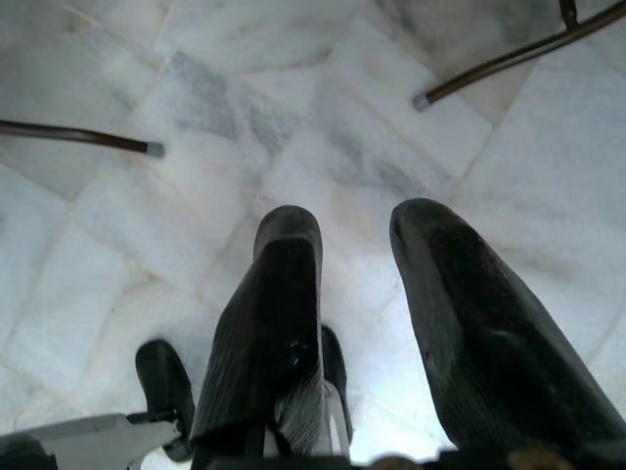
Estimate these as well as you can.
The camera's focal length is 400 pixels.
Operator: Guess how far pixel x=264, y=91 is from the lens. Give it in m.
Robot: 0.699 m.
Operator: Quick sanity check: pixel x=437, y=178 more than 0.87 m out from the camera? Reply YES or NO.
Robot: NO.
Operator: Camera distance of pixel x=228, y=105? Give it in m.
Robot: 0.700 m.
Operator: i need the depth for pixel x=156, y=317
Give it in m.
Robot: 0.664 m.
